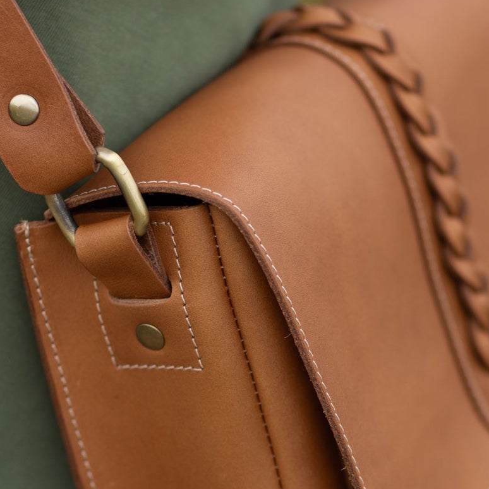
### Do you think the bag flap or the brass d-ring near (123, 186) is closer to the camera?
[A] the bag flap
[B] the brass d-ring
B

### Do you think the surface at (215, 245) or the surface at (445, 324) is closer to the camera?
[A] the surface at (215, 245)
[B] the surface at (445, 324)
A

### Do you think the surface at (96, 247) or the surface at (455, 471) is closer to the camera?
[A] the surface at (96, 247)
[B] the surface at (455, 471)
A

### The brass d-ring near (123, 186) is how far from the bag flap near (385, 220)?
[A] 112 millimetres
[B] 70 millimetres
A

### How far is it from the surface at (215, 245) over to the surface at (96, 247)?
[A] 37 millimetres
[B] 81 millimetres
A

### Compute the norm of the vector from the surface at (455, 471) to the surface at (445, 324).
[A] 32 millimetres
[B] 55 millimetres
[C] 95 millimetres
B

